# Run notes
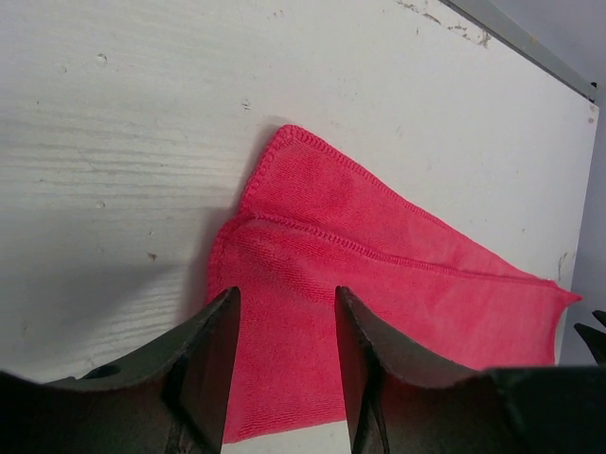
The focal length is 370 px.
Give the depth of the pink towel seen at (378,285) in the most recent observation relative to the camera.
10.2in.
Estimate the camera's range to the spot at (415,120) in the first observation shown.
10.4in.
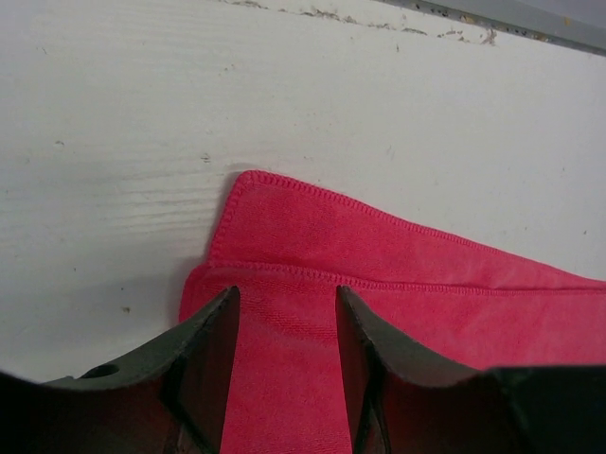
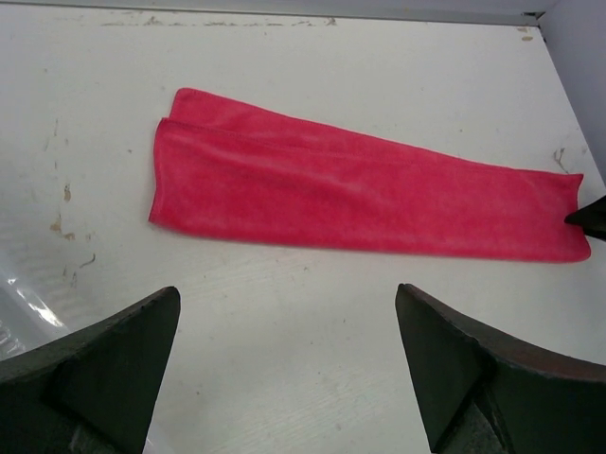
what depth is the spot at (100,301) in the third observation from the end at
5.6in.
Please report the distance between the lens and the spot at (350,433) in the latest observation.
14.7in.
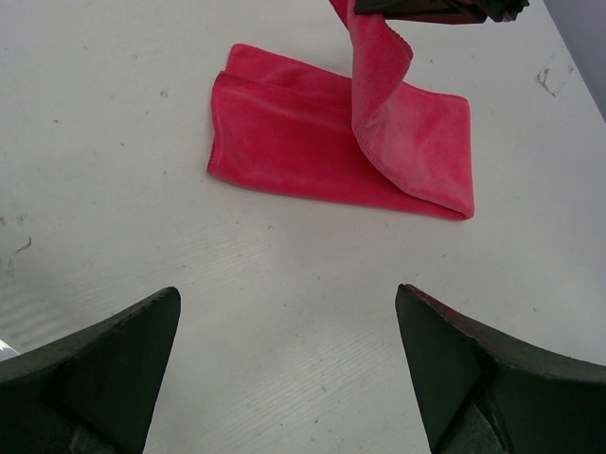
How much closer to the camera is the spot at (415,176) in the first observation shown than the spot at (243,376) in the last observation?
2.2in.
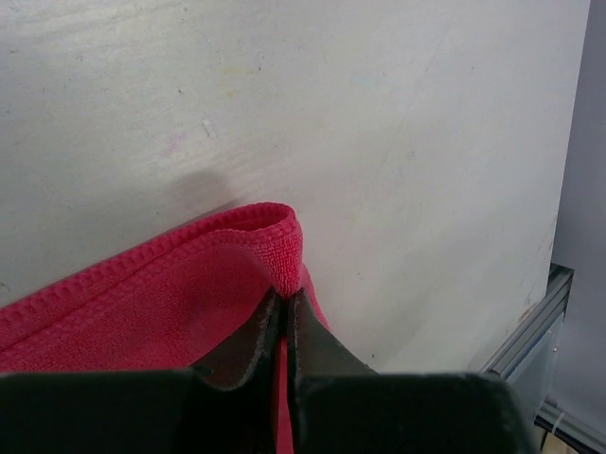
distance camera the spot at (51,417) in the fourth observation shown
2.8in.
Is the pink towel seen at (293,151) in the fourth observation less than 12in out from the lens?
No.
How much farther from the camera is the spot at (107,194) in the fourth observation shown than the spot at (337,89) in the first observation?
4.6in.
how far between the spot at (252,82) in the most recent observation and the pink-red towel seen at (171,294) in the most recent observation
3.7in.
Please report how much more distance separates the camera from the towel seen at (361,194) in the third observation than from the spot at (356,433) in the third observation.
2.5in.
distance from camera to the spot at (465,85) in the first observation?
12.0in.
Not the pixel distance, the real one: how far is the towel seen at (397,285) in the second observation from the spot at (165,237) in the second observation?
6.0in.
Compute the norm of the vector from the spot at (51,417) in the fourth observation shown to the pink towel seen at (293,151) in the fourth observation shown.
13.2in.
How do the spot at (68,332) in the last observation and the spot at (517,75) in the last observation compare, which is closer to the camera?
The spot at (68,332) in the last observation.
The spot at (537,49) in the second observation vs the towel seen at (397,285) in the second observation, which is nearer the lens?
The towel seen at (397,285) in the second observation.
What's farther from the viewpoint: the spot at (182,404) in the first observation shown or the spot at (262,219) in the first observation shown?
The spot at (262,219) in the first observation shown.
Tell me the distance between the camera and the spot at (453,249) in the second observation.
11.1in.
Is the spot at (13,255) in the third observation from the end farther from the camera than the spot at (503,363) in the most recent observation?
No.
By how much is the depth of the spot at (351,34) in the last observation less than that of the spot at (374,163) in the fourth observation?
8.5in.
